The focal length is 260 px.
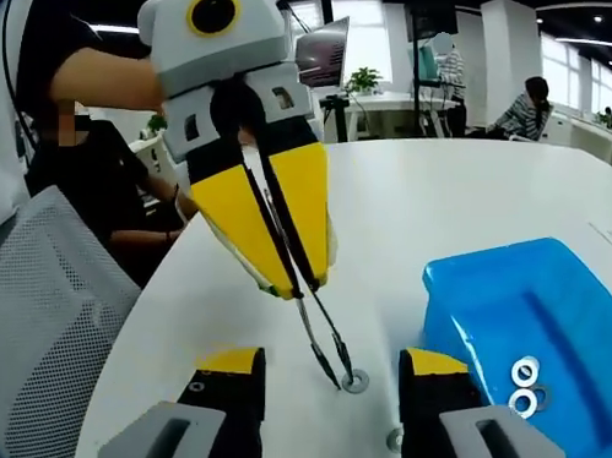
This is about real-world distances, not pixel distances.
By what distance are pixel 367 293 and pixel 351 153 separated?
40.0cm

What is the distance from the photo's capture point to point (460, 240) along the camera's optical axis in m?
0.228

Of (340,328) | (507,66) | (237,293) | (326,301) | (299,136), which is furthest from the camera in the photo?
(507,66)

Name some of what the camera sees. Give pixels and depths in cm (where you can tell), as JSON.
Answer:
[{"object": "loose washer", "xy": [357, 382], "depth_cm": 13.2}, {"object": "tweezers", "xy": [344, 352]}, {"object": "bench", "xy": [432, 192], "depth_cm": 32.5}]

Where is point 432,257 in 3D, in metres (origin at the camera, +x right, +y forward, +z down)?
(0.114, 0.215, 0.026)

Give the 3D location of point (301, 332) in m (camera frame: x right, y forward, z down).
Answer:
(-0.005, 0.173, 0.073)

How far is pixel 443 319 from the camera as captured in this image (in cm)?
11.4

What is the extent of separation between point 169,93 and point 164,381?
189 millimetres

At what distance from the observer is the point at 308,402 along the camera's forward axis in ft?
0.413

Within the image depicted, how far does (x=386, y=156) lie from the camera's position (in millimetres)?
487

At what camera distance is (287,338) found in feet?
0.554

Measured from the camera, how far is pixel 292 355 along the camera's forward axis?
0.156m

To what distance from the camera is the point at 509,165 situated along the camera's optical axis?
0.389 meters

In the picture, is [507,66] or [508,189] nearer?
[508,189]

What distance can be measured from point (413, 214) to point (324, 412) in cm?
23.4

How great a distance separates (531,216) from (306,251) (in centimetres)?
33.2

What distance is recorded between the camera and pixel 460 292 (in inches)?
5.46

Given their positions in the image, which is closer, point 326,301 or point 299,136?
point 299,136
